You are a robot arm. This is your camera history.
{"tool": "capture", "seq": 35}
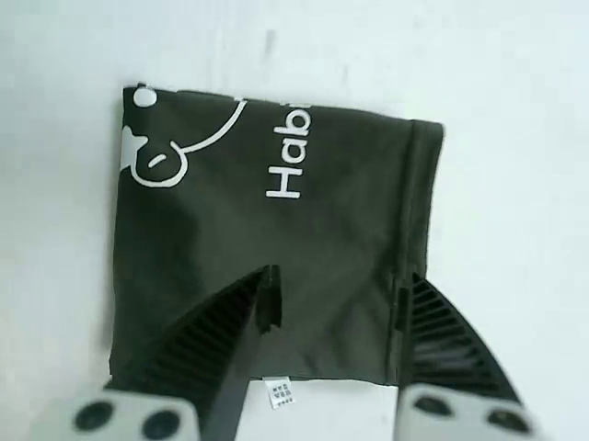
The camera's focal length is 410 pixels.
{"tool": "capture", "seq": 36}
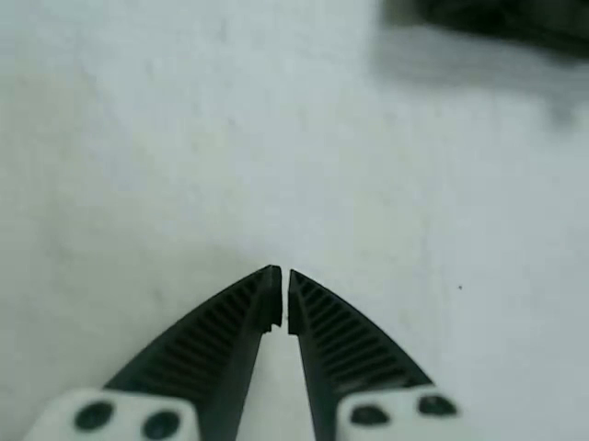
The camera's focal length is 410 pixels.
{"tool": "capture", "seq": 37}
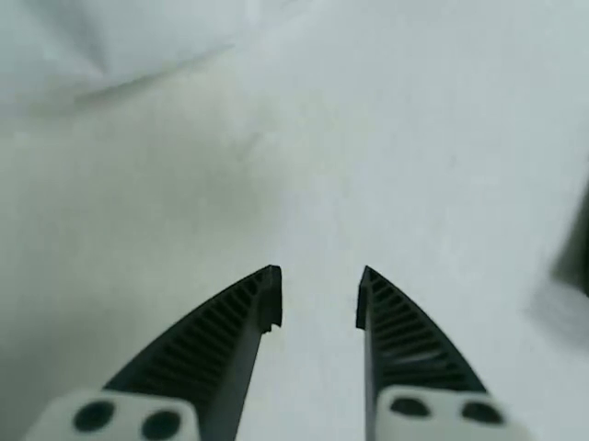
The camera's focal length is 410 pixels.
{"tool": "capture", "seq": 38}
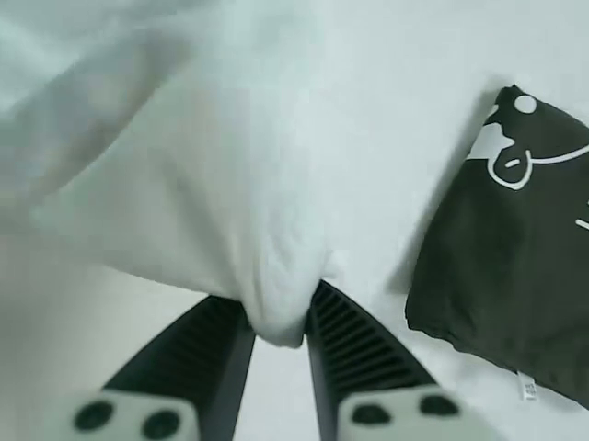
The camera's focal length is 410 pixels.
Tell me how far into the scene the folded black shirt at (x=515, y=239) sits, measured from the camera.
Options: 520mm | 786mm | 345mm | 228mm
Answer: 228mm
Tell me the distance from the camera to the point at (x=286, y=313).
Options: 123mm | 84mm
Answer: 123mm
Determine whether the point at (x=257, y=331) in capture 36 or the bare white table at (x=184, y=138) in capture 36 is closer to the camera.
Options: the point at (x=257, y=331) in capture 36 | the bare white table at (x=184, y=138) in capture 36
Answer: the point at (x=257, y=331) in capture 36
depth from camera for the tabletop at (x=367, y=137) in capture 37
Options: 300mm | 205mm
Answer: 205mm
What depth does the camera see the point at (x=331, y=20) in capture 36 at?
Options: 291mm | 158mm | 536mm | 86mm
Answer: 158mm
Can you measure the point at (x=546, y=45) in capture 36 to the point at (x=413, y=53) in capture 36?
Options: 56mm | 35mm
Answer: 56mm
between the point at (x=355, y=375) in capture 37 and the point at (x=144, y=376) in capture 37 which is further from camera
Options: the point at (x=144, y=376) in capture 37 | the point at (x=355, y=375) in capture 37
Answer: the point at (x=355, y=375) in capture 37
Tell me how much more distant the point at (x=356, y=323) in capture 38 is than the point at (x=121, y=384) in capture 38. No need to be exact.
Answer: 24mm
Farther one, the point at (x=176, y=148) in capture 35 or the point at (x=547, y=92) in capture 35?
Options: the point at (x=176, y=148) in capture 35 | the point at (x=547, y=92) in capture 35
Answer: the point at (x=547, y=92) in capture 35
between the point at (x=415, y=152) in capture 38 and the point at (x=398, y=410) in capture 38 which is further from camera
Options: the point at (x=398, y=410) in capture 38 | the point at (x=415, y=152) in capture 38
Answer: the point at (x=415, y=152) in capture 38
